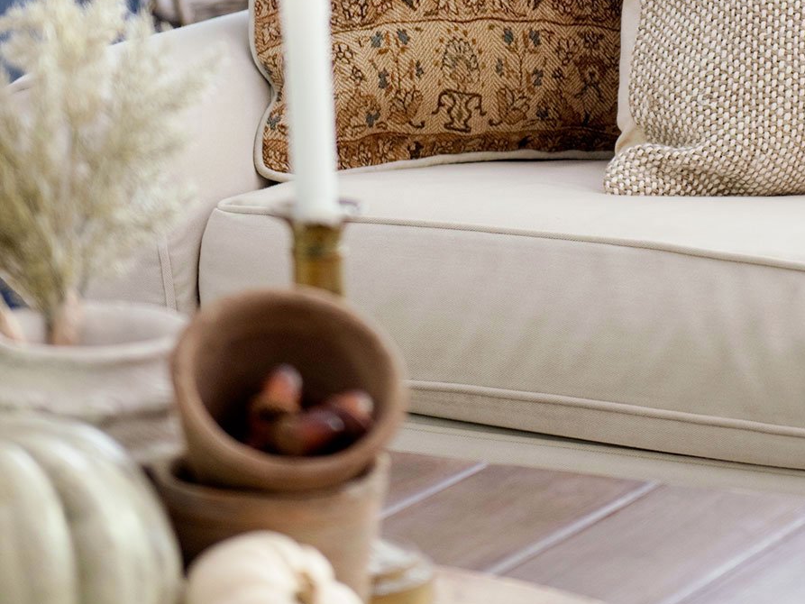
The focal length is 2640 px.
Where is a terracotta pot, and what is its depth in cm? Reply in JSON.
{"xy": [281, 514], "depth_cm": 118.3}
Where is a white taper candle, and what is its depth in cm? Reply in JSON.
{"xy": [306, 55], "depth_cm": 119.7}
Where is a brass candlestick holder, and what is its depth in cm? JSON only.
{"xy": [385, 560], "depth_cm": 132.0}
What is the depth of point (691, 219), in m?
2.126
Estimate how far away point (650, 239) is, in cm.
208.4
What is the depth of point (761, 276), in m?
2.043
